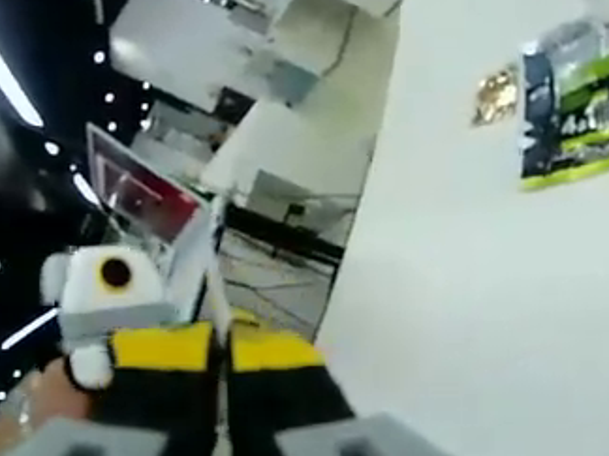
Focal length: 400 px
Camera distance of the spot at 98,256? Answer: 234 mm
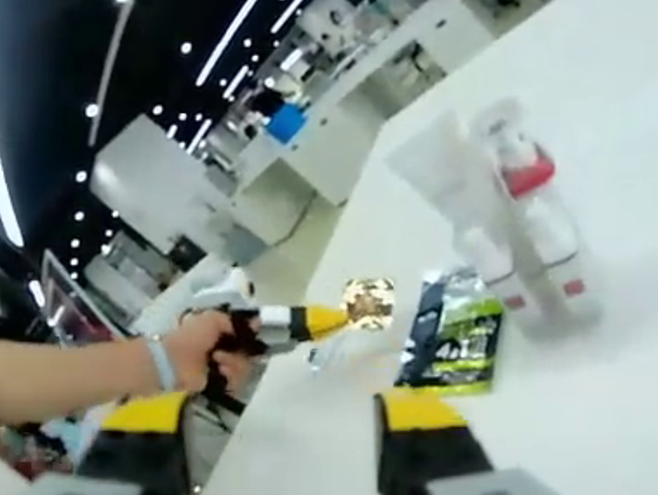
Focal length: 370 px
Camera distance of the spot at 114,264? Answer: 4539 mm
